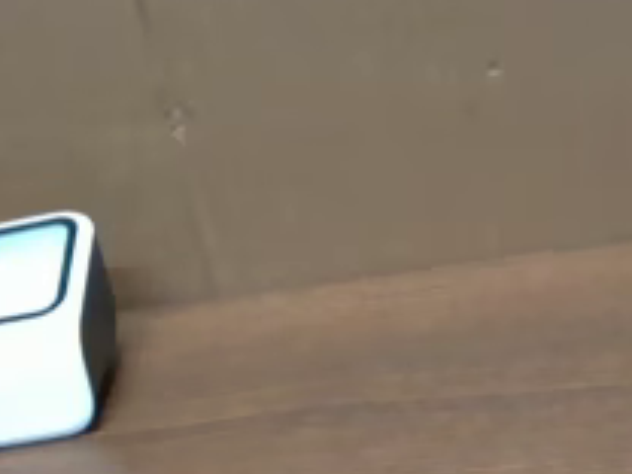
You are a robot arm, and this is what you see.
Input: Is it the surface at x=123, y=104 or the surface at x=439, y=411 that's closer to the camera?
Output: the surface at x=439, y=411
Input: From where this photo was taken, how far away is the surface at x=278, y=445? [inches]
Output: approximately 19 in
Input: Determine the distance from the surface at x=123, y=104 to the surface at x=332, y=423. [inches]
Output: approximately 10 in
Input: How much distance separates the camera from the surface at x=332, y=423? [inches]
Output: approximately 19 in
Input: Need depth of the surface at x=147, y=156 from the camera. [inches]
Output: approximately 25 in
Input: How far is it from the surface at x=278, y=445 over to the surface at x=104, y=25? [inches]
Output: approximately 11 in
Input: Using depth, how far is the surface at x=439, y=411 from the surface at x=250, y=244? [inches]
Output: approximately 9 in
Input: What's the camera depth reading for the surface at x=104, y=25? [inches]
Output: approximately 24 in
